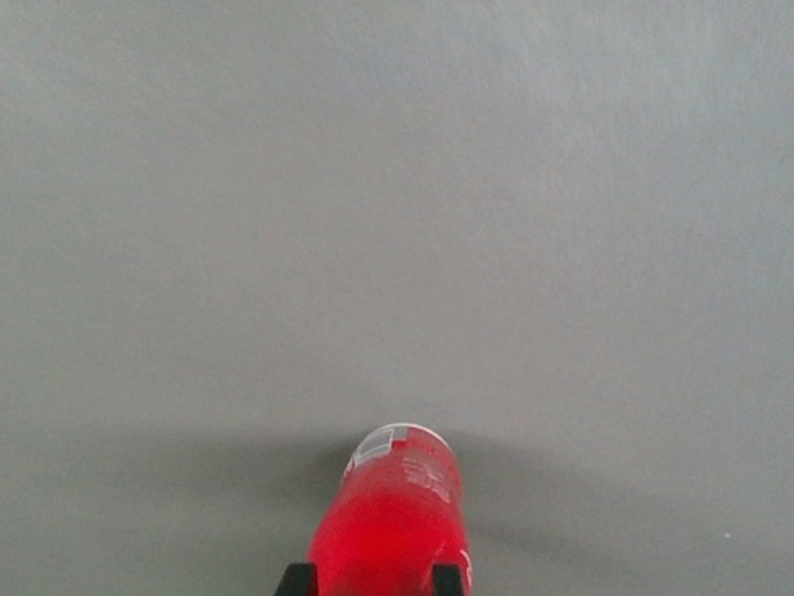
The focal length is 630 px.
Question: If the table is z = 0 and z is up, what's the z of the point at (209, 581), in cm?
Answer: 0.0 centimeters.

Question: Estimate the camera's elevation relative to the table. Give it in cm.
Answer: 31.1 centimeters.

